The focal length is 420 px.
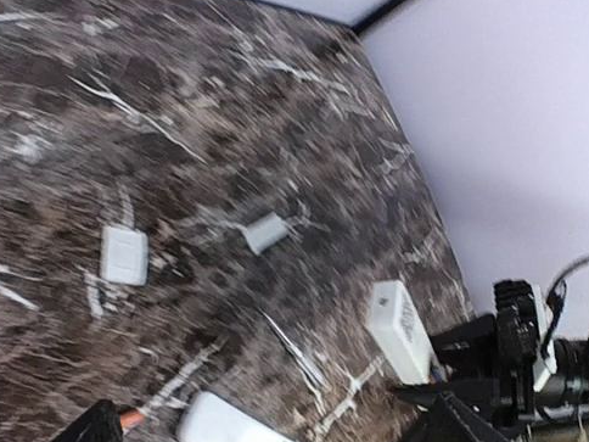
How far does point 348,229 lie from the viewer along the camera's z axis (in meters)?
0.589

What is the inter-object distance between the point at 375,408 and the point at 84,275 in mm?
394

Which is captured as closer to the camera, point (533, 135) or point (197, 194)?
point (197, 194)

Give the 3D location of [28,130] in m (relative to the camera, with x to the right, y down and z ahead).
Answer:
(-0.239, -0.080, 0.317)

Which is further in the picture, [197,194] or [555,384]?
[197,194]

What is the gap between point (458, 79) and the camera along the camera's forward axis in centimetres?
80.6

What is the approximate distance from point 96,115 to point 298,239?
275 mm

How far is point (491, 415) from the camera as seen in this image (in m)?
0.247

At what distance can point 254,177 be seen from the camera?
495mm

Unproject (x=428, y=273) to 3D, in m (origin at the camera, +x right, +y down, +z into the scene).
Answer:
(0.237, 0.093, 0.708)

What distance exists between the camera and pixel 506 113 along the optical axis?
2.470 feet

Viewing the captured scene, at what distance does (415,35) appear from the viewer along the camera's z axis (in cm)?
84.5

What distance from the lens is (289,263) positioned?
19.22 inches

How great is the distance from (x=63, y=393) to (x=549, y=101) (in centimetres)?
87.3

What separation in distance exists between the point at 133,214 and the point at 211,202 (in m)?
0.094

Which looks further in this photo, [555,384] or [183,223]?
[183,223]

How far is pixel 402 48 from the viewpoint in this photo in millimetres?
874
